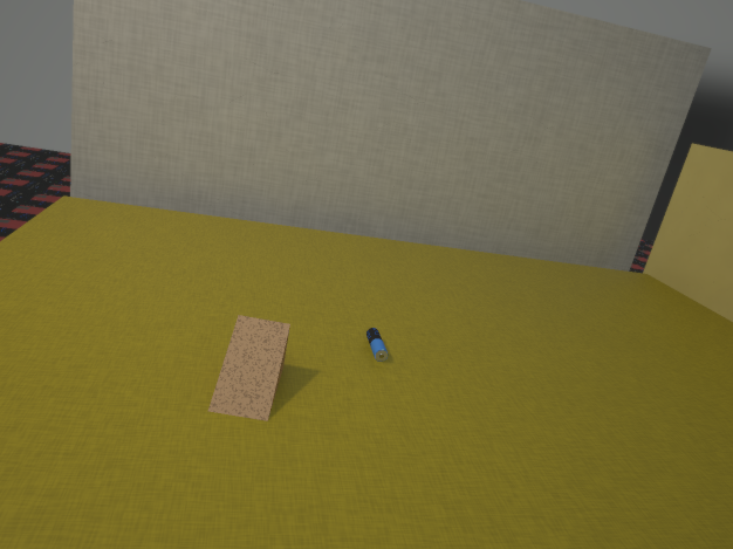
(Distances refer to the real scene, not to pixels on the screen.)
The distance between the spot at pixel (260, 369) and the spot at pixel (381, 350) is 141mm.
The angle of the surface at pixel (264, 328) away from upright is 62 deg.
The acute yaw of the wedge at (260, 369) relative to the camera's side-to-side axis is 90 deg.
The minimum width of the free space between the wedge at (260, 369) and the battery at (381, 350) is 97mm.
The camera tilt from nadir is 71 deg.
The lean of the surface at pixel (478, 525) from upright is 90 deg.
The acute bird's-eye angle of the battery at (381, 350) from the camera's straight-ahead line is 14 deg.
